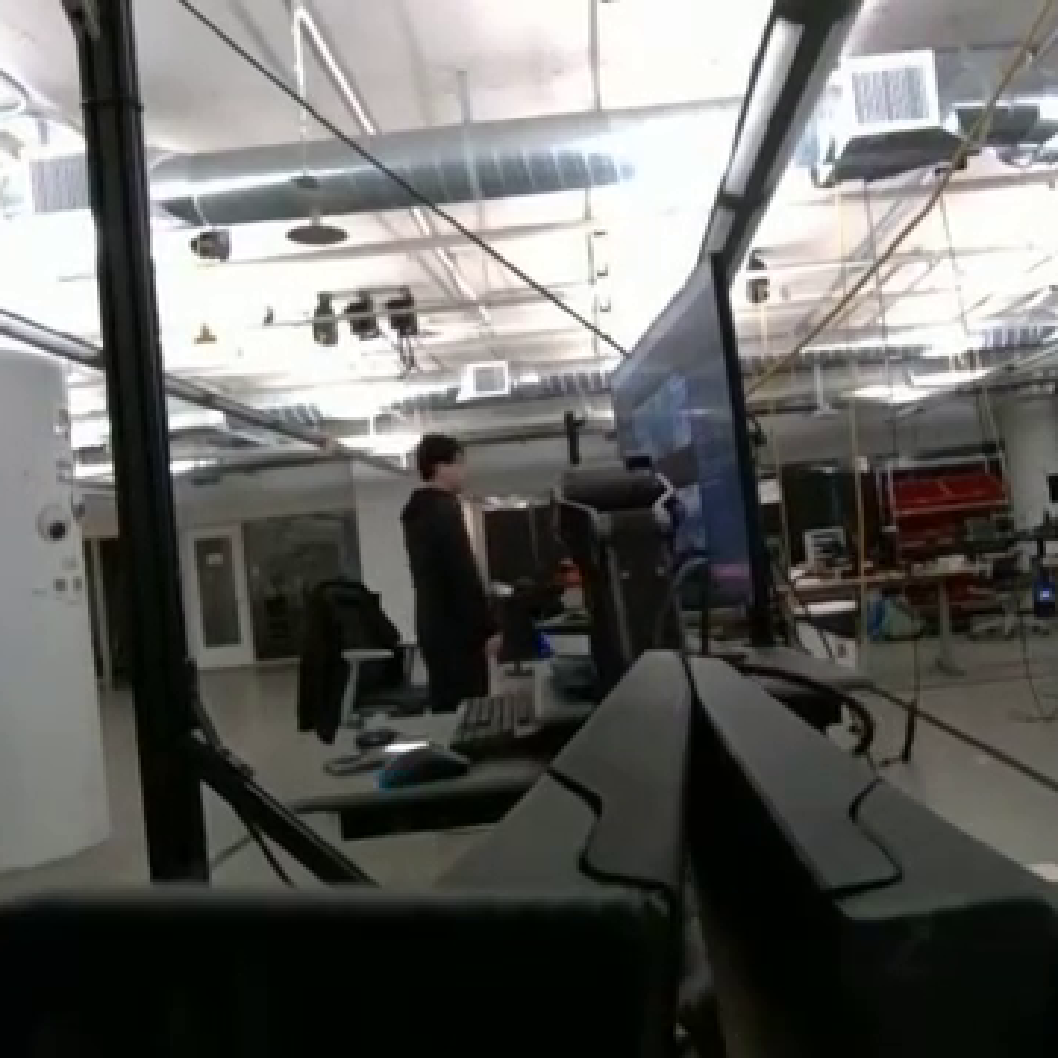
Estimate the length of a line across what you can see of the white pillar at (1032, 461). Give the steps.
True size ≈ 69.8 cm
Edge pixels: (1024, 401), (1042, 523)
Apparent size = √((1042 − 1024)² + (523 − 401)²) = 123 px
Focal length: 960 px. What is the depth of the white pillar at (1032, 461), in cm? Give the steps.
Depth = focal length × true size ÷ apparent size = 960 × 69.8 ÷ 123 = 544.8 cm
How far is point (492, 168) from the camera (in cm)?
355.4
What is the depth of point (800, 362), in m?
5.26
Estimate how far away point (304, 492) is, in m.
5.16
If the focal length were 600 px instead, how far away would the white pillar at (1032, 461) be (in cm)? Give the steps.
Depth = focal length × true size ÷ apparent size = 600 × 69.8 ÷ 123 = 340.5 cm
